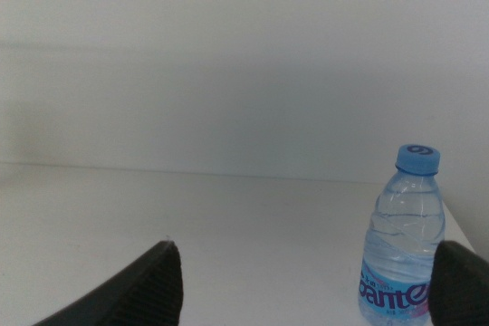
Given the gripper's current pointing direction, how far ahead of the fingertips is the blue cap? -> Roughly 19.1 cm.
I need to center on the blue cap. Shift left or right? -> Pretty sure it's right.
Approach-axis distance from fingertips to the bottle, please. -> I'd say 18.5 cm.
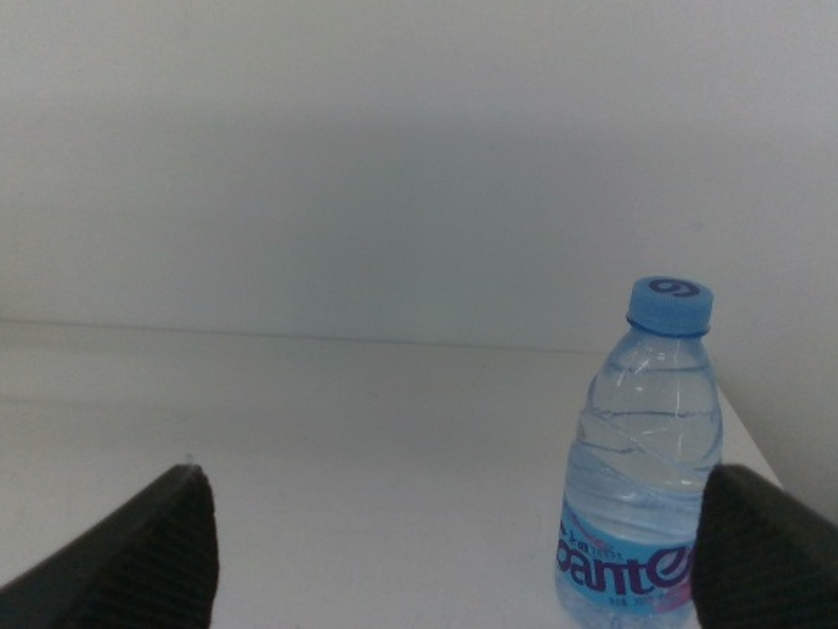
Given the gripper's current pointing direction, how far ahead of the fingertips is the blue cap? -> Roughly 19.1 cm.
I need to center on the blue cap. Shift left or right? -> Pretty sure it's right.
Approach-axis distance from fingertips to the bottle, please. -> I'd say 18.5 cm.
